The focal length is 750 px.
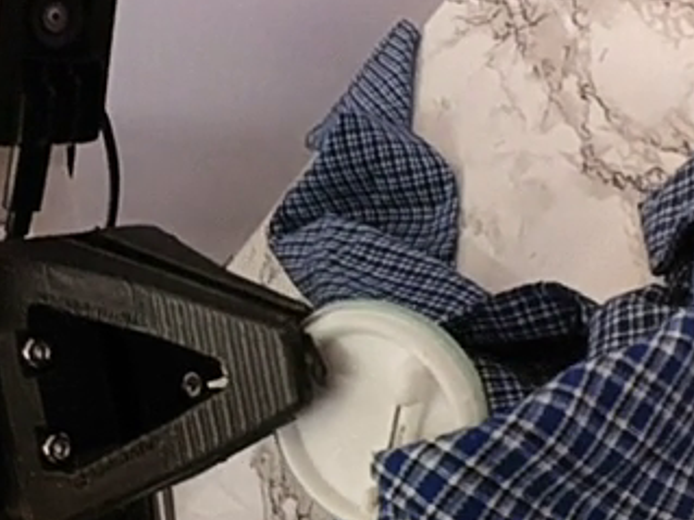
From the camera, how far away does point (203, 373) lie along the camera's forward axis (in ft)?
0.58

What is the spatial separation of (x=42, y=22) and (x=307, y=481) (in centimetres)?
12.2

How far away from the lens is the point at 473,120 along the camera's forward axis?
1.265ft

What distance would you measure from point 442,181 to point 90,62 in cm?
22.4

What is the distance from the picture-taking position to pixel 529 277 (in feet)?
1.00

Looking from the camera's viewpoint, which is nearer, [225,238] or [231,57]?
[231,57]

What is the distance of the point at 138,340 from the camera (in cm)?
17.1

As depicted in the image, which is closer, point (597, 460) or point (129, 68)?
point (597, 460)

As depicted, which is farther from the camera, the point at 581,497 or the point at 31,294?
the point at 31,294

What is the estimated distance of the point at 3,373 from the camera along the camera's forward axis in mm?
151

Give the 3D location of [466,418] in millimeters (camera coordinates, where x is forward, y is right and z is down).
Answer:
(114, 19, 25)

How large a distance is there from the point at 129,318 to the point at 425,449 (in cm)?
6.2

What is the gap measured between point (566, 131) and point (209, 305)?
0.24 metres

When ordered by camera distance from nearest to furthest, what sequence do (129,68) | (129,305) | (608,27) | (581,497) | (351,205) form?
(581,497) → (129,305) → (608,27) → (351,205) → (129,68)

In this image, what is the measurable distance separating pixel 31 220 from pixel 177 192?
1.292 ft

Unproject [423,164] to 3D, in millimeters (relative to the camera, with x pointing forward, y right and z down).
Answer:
(376, 39, -48)

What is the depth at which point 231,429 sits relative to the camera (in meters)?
0.13

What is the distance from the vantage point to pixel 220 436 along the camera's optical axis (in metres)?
0.13

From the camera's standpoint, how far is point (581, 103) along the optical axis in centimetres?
32.7

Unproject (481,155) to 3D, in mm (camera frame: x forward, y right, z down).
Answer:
(368, 67, -52)

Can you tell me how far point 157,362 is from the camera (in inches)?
6.79

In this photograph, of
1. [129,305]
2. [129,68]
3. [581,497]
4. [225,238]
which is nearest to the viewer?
[581,497]

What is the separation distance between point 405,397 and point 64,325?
0.255 feet
